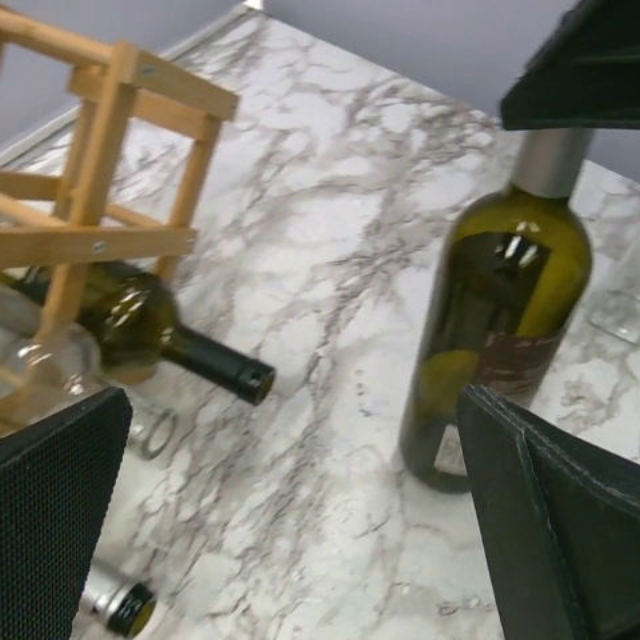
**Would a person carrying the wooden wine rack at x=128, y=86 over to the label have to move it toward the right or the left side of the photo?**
right

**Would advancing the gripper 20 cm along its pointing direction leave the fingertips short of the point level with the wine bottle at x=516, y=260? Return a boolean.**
false

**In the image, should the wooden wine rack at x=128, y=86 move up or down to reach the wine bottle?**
down

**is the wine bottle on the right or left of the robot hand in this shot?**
right

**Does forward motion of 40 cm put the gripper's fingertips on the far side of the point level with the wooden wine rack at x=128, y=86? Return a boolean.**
true

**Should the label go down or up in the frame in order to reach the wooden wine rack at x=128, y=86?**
up

